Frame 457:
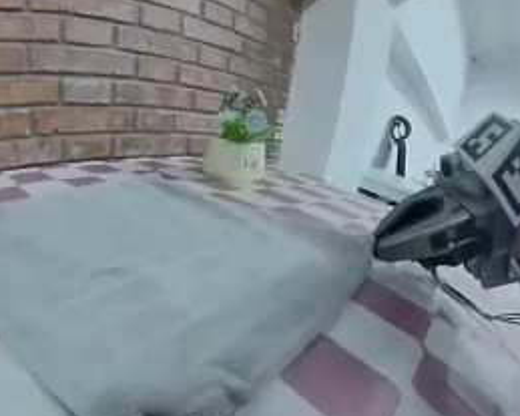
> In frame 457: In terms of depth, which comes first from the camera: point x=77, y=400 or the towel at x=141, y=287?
Point x=77, y=400
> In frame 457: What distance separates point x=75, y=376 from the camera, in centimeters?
Approximately 10.9 cm
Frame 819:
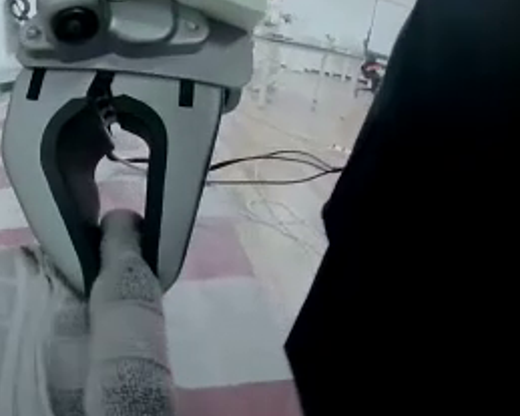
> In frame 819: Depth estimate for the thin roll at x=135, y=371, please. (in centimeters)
Approximately 9.0 cm
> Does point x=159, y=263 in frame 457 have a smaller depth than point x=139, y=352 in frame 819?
No
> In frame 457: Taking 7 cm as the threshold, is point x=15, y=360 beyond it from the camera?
Yes
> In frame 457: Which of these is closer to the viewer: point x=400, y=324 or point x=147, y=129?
Point x=400, y=324
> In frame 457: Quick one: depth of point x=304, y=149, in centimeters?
Approximately 119.8 cm
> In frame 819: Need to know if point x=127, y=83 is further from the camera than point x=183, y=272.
No
